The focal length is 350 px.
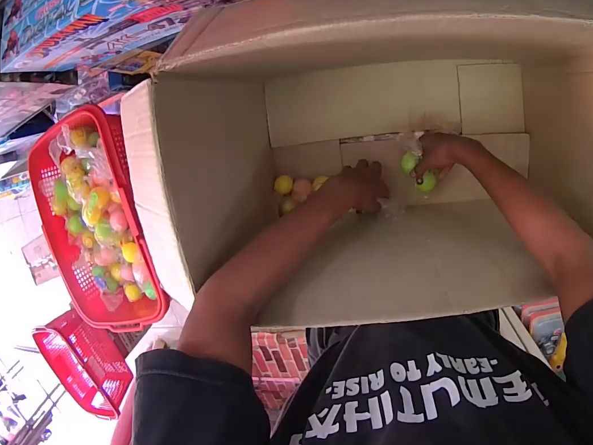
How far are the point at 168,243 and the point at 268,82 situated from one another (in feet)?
1.30

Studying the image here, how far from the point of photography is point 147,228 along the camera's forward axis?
427 mm

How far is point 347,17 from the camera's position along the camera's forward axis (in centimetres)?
25.3

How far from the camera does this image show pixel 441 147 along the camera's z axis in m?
0.48

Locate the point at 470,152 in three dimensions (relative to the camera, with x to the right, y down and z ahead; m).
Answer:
(0.233, -0.094, 0.426)

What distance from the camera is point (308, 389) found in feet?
0.98

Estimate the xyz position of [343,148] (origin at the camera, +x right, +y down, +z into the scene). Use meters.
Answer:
(0.088, -0.141, 0.652)

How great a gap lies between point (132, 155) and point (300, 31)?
265mm

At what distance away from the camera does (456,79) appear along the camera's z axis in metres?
0.56

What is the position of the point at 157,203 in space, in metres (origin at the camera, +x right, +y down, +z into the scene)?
(-0.153, -0.017, 0.360)

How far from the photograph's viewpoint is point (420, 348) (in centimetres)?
29.1

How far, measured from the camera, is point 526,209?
31.8 centimetres

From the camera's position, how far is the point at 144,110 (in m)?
0.33

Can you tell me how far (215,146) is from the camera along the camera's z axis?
20.21 inches

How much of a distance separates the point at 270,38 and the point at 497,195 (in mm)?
309
